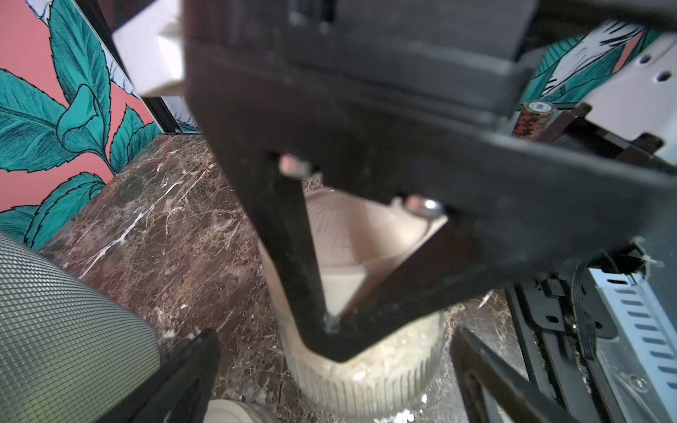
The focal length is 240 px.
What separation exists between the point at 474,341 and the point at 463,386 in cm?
1.9

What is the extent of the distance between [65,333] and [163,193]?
31.1cm

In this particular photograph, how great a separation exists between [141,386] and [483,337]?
0.281 m

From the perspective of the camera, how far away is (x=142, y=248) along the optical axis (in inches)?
14.81

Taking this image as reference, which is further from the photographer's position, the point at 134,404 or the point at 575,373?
the point at 575,373

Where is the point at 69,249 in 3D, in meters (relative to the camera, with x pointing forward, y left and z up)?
(0.396, 0.439, -0.070)

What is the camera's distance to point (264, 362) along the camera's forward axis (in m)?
0.252

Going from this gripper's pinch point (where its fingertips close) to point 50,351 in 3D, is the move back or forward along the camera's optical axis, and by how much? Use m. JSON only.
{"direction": "forward", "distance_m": 0.081}

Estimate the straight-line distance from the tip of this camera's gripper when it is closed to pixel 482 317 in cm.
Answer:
23.2

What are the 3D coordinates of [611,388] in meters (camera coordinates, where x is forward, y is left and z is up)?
(0.203, -0.239, -0.147)

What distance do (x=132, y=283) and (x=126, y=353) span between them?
0.414 ft

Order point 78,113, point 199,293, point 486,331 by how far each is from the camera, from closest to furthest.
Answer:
point 486,331 < point 199,293 < point 78,113

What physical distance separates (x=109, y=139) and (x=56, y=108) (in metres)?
0.096

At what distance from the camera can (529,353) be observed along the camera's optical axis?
22.8cm

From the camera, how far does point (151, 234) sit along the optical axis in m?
0.393

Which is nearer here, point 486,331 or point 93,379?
point 93,379

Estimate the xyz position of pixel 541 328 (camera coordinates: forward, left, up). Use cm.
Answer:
(23.5, -20.8, -11.5)

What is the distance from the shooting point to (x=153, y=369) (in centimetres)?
26.4

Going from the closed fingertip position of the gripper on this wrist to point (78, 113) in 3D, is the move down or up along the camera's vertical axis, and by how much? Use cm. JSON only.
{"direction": "up", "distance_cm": 22.7}

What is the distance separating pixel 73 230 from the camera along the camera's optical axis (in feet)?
1.395

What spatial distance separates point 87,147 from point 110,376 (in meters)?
0.505

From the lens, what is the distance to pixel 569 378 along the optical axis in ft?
0.701

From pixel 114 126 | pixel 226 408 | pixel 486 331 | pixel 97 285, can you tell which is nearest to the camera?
pixel 226 408

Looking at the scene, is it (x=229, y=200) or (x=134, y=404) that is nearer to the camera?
(x=134, y=404)

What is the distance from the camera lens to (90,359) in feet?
0.669

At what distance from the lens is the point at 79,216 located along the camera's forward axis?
0.448 metres

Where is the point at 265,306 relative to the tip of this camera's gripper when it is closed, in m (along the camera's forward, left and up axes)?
(0.196, 0.082, -0.066)
